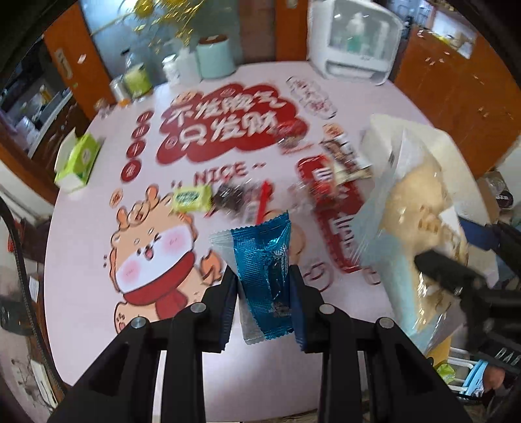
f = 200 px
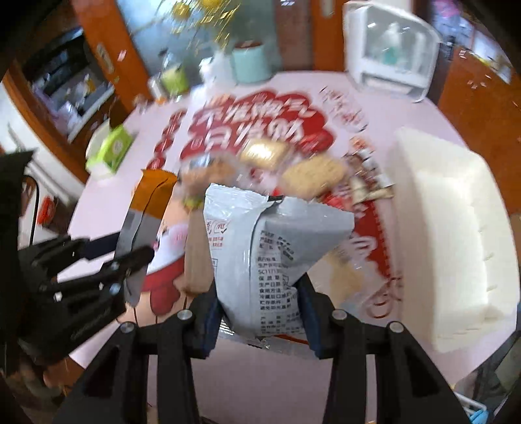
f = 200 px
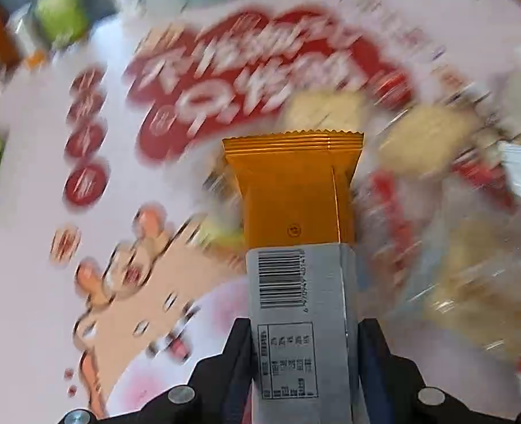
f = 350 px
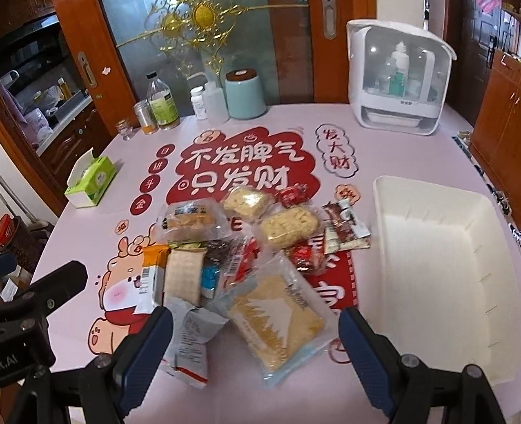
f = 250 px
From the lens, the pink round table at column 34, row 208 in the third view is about 0.329 m away.
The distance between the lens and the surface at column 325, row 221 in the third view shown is 0.113 m.
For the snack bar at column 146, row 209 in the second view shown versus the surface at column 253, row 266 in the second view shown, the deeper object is the snack bar at column 146, row 209 in the second view shown.
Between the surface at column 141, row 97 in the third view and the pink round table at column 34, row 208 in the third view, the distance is 0.179 m.
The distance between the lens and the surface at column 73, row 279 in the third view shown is 0.281 m.
